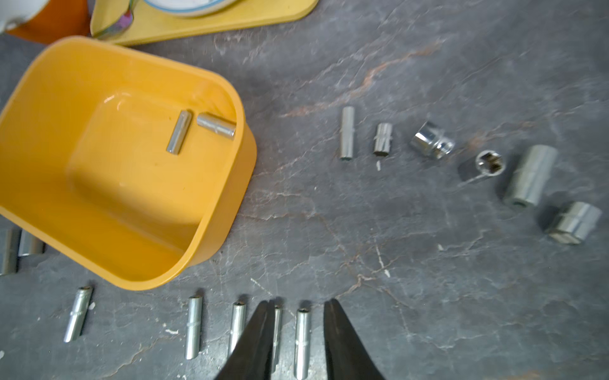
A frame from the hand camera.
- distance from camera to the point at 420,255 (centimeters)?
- ~18.1cm
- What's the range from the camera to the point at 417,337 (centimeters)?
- ~17.0cm
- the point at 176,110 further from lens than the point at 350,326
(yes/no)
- yes
